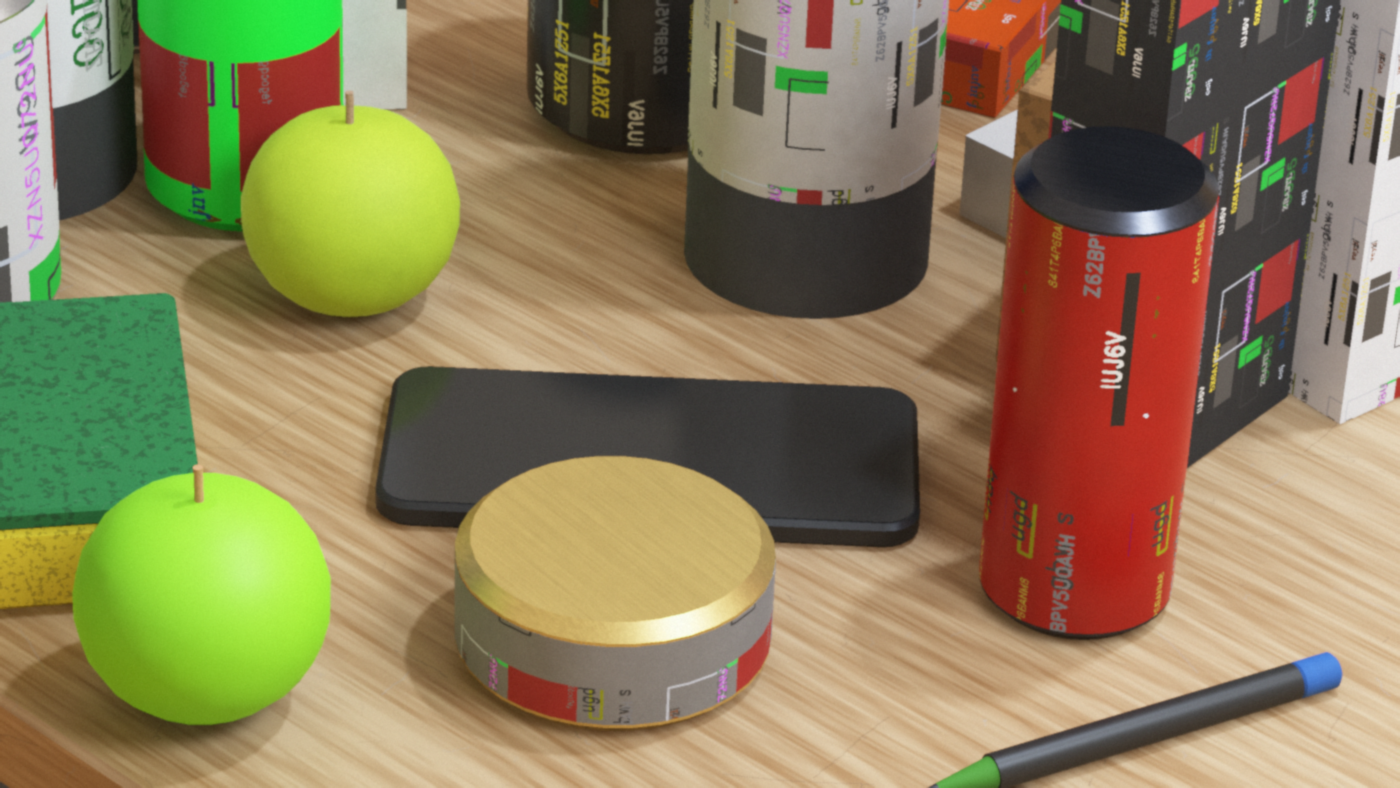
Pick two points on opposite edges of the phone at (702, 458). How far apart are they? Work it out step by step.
True span ≈ 15.2 cm
Endpoints: (382, 444), (918, 468)
Span in the image = sqrt((918 - 382)^2 + (468 - 444)^2) = 537 px
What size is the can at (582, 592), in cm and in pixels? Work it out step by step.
True span ≈ 8.4 cm
Endpoints: (454, 590), (773, 596)
Span in the image = sqrt((773 - 454)^2 + (596 - 590)^2) = 319 px
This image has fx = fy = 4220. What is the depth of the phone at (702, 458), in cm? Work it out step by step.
Depth = focal length * true span / span in the image = 4220 * 15.2 / 537 = 119.4 cm
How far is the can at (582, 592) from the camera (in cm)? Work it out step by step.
Depth = focal length * true span / span in the image = 4220 * 8.4 / 319 = 111.1 cm
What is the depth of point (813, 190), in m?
1.252
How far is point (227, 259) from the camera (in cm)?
129.3
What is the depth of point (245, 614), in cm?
106.2
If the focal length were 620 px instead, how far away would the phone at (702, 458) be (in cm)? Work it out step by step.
Depth = focal length * true span / span in the image = 620 * 15.2 / 537 = 17.5 cm
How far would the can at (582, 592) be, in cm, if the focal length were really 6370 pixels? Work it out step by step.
Depth = focal length * true span / span in the image = 6370 * 8.4 / 319 = 167.7 cm
